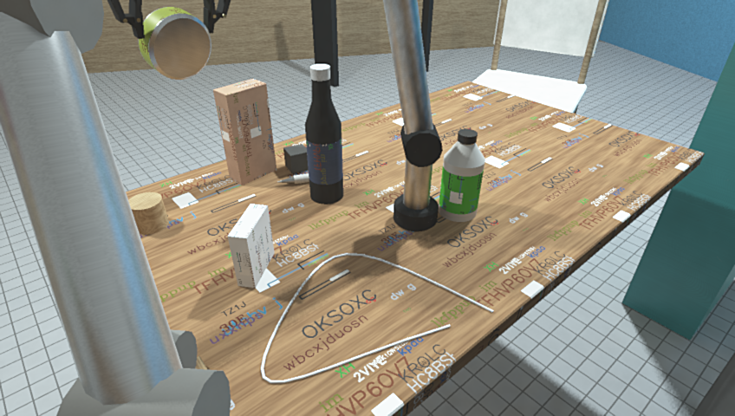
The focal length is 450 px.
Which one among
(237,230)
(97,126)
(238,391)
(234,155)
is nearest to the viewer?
(97,126)

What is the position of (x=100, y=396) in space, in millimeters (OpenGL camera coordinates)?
(-113, -80, -192)

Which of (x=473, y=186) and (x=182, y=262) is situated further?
(x=473, y=186)

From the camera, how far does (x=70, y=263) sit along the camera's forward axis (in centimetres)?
19.5

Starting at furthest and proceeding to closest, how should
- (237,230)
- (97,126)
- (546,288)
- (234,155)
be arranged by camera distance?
1. (234,155)
2. (546,288)
3. (237,230)
4. (97,126)

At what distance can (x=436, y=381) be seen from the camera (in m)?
0.509

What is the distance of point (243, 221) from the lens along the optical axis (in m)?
0.602

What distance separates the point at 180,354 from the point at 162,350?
0.540 feet

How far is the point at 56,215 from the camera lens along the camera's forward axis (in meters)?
0.196

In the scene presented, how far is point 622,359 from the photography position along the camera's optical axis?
131.0 cm

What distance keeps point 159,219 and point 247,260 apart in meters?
0.220

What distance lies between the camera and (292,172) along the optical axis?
884 millimetres

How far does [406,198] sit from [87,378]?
0.561 m

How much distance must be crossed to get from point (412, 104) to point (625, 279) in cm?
134.2

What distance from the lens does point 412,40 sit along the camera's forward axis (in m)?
0.576

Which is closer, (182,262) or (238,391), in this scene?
(238,391)

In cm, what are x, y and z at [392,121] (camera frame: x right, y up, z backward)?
(6.0, 21.0, -110.3)

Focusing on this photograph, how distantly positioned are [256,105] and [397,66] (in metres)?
0.311

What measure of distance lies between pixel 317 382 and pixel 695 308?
130.2cm

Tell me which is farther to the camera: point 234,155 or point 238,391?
point 234,155

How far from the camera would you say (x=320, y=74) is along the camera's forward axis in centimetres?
68.5

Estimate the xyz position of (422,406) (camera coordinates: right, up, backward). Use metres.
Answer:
(0.143, -0.519, -1.183)

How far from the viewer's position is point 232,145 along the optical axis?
0.806 metres
